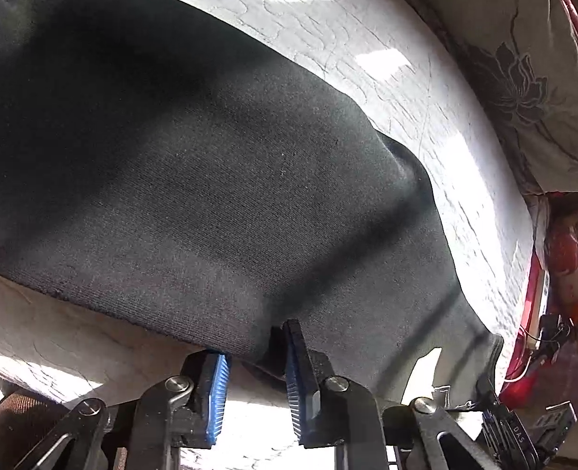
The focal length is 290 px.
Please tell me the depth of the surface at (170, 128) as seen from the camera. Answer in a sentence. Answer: It's 0.102 m away.
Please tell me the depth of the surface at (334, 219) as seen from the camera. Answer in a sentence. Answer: It's 0.142 m away.
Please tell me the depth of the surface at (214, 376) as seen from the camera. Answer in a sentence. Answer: It's 0.080 m away.
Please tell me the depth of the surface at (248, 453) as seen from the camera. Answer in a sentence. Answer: It's 0.141 m away.
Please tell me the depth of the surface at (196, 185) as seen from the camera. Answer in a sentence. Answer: It's 0.107 m away.
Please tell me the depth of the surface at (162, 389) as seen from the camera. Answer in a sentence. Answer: It's 0.068 m away.
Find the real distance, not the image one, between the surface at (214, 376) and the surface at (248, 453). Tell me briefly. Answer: Roughly 0.109 m in a straight line.
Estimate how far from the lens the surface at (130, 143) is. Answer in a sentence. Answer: The surface at (130, 143) sits about 0.094 m away.
